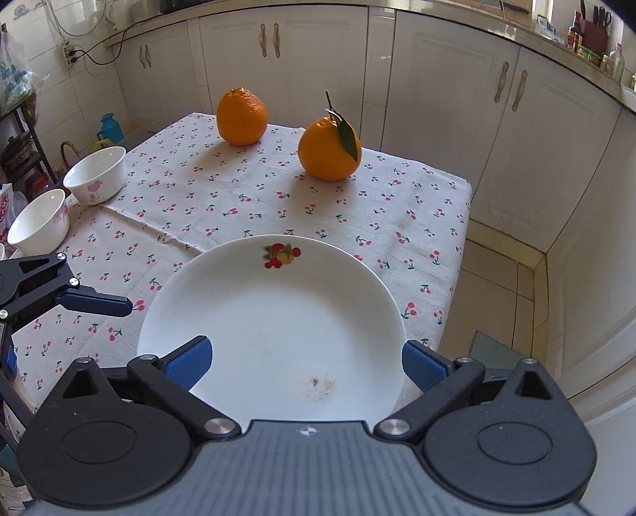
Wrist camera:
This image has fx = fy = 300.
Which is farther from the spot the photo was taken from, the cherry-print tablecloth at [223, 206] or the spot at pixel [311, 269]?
My answer is the cherry-print tablecloth at [223, 206].
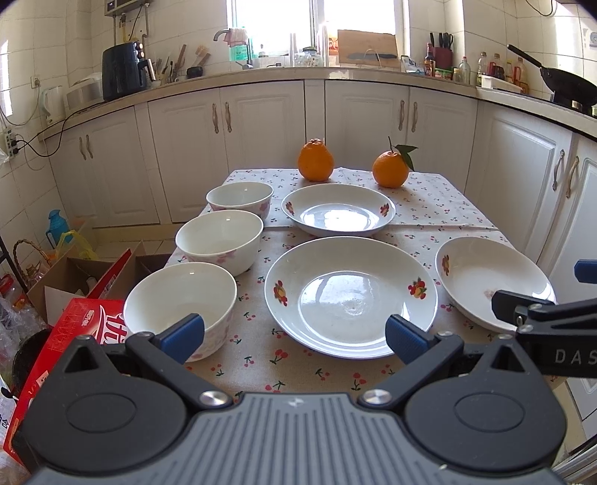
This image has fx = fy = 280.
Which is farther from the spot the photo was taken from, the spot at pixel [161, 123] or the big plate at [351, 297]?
My answer is the spot at pixel [161, 123].
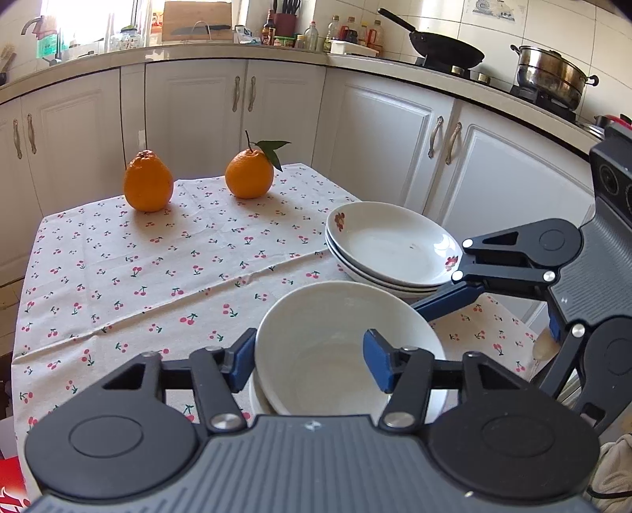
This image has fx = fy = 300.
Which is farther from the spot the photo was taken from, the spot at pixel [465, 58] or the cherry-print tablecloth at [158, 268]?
My answer is the spot at pixel [465, 58].
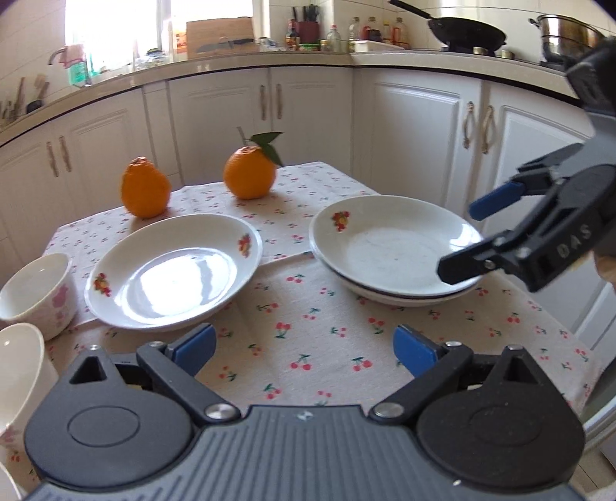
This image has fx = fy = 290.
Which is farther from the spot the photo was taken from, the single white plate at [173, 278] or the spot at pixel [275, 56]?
My answer is the spot at pixel [275, 56].
